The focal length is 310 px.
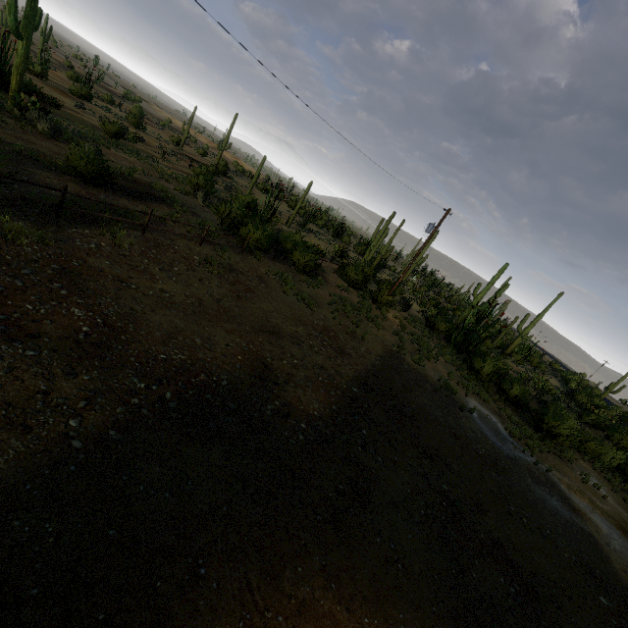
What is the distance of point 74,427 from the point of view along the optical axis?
4078mm

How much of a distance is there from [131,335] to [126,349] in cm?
55

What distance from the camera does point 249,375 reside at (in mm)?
7293

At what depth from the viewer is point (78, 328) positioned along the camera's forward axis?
5773 mm

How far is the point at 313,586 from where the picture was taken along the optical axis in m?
4.08

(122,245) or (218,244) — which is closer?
(122,245)

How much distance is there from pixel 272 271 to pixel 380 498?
457 inches

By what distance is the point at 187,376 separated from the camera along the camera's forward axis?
6.17m

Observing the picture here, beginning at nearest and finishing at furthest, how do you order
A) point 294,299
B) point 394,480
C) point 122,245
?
point 394,480
point 122,245
point 294,299

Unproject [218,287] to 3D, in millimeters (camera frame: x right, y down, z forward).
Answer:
(-3294, -895, 10812)

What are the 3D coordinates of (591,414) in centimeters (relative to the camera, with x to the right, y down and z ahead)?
(2440, 885, 2764)

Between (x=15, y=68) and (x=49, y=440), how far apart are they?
82.5 ft

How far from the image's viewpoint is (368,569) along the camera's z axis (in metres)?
4.75

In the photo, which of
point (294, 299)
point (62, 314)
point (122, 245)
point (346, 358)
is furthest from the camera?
point (294, 299)

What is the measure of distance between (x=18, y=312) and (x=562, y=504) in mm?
16642

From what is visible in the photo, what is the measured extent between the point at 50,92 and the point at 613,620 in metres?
52.7

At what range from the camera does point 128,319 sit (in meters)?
6.73

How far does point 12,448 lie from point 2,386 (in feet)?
3.52

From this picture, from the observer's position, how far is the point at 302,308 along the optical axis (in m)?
13.9

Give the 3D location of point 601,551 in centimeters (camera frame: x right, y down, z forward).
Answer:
(893, 740, 977)

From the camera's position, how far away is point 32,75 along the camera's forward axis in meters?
36.5

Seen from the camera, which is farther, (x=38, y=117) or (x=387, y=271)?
(x=387, y=271)

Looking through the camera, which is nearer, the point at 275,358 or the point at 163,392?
the point at 163,392
